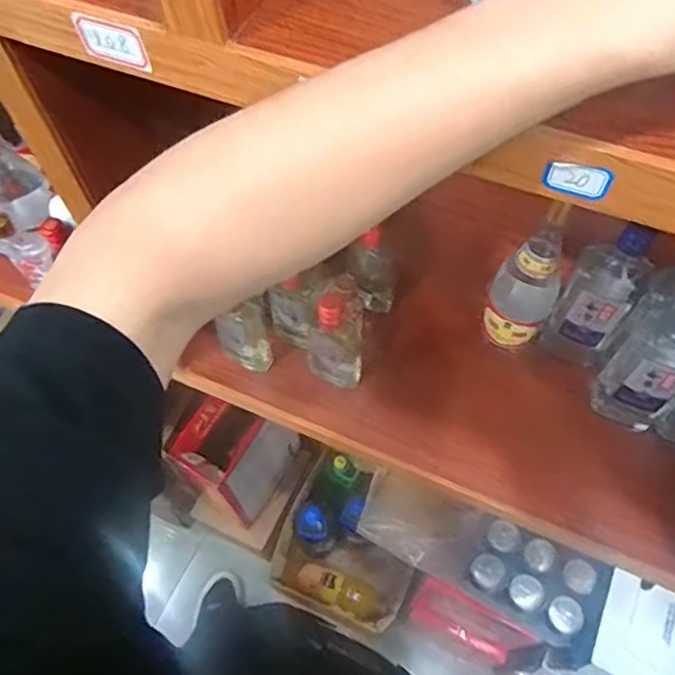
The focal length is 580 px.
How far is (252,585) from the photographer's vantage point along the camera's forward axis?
5.054 feet

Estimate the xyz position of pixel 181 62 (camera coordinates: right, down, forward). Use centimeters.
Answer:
(-8.1, -14.3, 30.4)

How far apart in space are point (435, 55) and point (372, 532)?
3.167ft

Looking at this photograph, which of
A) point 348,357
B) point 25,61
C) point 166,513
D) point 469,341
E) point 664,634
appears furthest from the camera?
point 166,513

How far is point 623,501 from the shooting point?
69.2 centimetres

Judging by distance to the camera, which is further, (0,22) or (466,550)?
(466,550)

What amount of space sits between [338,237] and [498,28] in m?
0.102

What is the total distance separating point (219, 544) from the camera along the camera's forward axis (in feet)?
5.292

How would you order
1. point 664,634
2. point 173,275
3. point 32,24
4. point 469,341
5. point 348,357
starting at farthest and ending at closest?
point 664,634, point 469,341, point 348,357, point 32,24, point 173,275

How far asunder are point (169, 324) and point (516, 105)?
0.553 feet

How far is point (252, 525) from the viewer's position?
4.941 ft

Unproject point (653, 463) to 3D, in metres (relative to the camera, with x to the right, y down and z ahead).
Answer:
(0.369, 0.146, 0.681)

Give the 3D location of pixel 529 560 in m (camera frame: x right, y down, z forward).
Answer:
(0.324, 0.376, 0.984)

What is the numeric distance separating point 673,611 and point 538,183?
904 millimetres

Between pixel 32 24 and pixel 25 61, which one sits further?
pixel 25 61

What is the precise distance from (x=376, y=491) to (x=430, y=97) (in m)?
0.995

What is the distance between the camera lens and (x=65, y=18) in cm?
31.8

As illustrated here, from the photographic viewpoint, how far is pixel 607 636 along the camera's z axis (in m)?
0.899

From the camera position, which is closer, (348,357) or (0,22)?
(0,22)

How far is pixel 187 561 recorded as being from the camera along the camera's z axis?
1.597 metres

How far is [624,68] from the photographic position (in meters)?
0.203

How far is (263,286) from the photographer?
0.910 ft

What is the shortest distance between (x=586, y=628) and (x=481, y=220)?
674 millimetres
